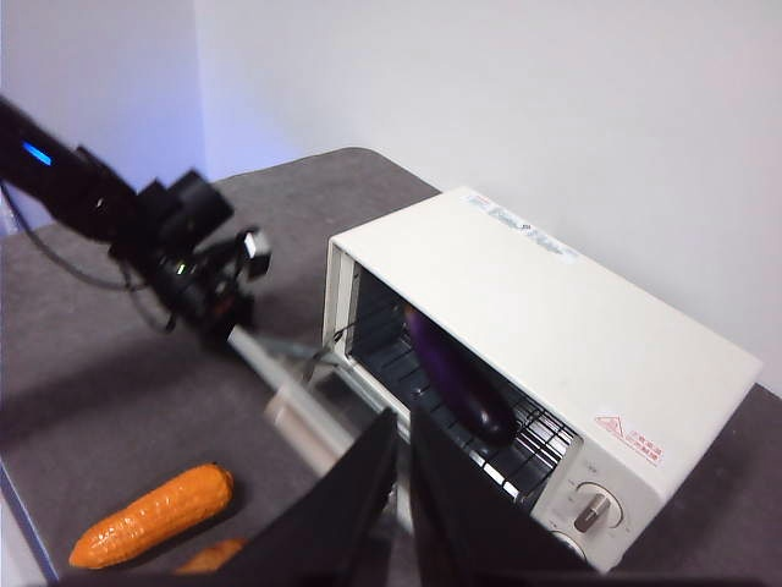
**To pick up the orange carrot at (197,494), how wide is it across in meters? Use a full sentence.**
The orange carrot at (197,494) measures 0.042 metres across.

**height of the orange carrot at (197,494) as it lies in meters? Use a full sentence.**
The orange carrot at (197,494) stands 0.039 metres high.

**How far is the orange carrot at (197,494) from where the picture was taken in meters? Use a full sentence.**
Looking through the camera, the orange carrot at (197,494) is about 0.492 metres away.

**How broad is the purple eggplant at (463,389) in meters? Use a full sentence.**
For the purple eggplant at (463,389), the width is 0.046 metres.

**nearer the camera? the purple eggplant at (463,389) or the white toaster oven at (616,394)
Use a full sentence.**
Between the purple eggplant at (463,389) and the white toaster oven at (616,394), the one that comes first in depth is the white toaster oven.

